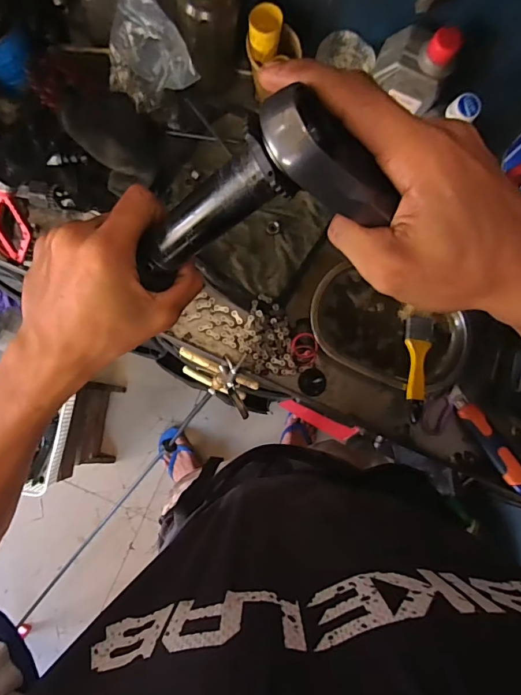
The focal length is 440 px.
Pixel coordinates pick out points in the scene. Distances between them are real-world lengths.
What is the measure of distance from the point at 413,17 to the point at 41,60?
466 millimetres

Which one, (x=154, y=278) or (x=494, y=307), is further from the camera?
(x=154, y=278)

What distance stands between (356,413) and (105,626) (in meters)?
0.44

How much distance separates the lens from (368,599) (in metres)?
0.24

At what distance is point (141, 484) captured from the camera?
136.4cm

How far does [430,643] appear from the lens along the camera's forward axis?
0.21 meters

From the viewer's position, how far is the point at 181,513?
51.0 cm

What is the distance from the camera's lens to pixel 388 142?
0.22 m

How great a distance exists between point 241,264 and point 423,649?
1.666 feet

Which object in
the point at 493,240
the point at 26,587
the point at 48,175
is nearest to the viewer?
the point at 493,240

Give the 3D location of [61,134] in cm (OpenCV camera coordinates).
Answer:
(-26.2, -27.6, 58.7)

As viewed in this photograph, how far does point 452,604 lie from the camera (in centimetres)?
23.2

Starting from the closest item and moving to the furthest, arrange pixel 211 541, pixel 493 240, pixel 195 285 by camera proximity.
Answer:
pixel 493 240
pixel 195 285
pixel 211 541

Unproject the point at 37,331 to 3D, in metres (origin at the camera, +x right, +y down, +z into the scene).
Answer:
(-0.146, -0.009, 0.280)

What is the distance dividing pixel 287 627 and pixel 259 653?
0.03 metres

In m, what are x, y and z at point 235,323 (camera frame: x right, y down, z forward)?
(-0.035, -0.031, 0.610)

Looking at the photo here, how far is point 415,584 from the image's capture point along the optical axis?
249 millimetres

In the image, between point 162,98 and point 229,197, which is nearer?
point 229,197

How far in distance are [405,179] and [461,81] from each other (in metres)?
0.45

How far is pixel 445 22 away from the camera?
20.37 inches

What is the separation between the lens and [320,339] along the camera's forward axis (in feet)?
2.00

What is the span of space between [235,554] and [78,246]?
9.27 inches

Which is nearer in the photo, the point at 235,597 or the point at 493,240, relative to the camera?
the point at 493,240
